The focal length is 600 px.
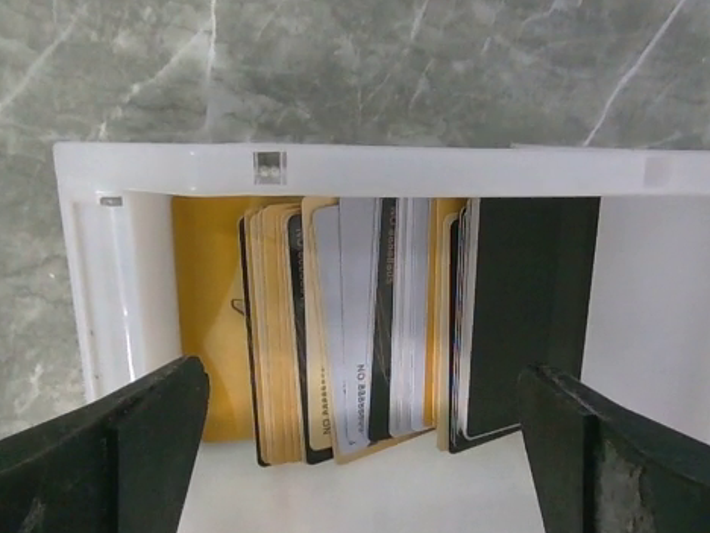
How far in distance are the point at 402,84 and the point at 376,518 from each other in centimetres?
13.8

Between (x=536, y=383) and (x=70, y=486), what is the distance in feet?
0.292

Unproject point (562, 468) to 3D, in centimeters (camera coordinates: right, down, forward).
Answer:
(3.8, 3.7, 10.6)

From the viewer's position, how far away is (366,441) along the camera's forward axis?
202mm

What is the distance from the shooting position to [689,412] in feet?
0.528

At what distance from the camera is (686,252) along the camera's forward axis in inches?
6.35

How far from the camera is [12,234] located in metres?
0.195

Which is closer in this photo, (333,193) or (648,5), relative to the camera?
(333,193)

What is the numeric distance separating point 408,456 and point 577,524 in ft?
0.335

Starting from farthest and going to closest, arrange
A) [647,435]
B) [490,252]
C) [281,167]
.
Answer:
1. [490,252]
2. [281,167]
3. [647,435]

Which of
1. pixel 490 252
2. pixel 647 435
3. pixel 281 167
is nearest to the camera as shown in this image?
pixel 647 435

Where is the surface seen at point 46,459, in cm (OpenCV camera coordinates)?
(-4.5, 2.8, 8.7)

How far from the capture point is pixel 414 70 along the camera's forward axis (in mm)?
201

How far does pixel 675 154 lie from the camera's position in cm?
13.7

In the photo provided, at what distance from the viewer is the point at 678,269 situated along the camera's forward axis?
0.540 feet

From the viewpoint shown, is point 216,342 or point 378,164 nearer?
point 378,164

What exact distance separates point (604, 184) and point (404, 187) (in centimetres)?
4.6

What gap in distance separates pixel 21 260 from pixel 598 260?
0.192m

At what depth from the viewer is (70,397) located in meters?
0.209

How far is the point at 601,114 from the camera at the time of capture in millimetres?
213

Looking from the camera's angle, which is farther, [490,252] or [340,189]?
[490,252]

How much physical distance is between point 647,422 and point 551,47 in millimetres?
152

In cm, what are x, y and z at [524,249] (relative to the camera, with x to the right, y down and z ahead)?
(5.5, -0.5, 19.2)
